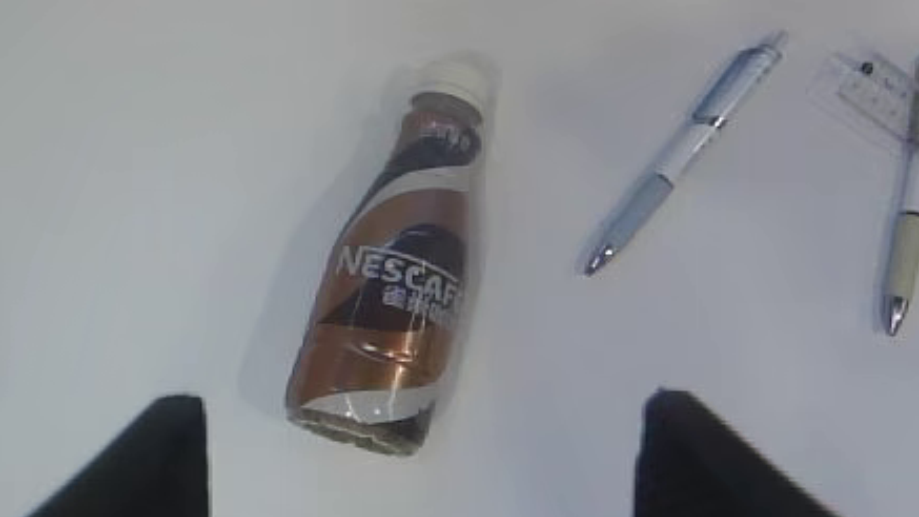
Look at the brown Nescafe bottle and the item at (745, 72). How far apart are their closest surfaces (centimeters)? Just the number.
6
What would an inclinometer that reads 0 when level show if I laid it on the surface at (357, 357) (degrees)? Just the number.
9
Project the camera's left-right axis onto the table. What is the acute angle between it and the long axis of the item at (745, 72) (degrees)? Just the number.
50
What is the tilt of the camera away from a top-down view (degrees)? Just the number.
13
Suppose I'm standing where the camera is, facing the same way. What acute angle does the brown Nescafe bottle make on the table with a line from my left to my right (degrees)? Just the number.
75
